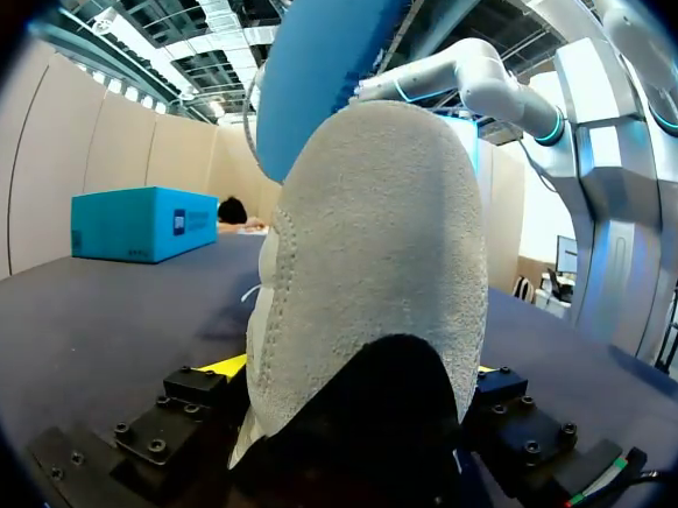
what depth is point x=245, y=316 at
Roughly is fine. Write numbers in words.
Twenty-two centimetres.
Of point x=425, y=193 and point x=175, y=282, which has the smaller depth?
Point x=425, y=193.
Looking at this photo, is point x=537, y=180 farther from the camera than point x=414, y=210?
Yes.
Give me the depth of point x=463, y=293. Roughly is fine. Write numbers in words.
Six centimetres.
how far away is point x=230, y=106 from the camera in this shot
Roughly is fine. Write numbers in words.
Four hundred thirty-one centimetres.
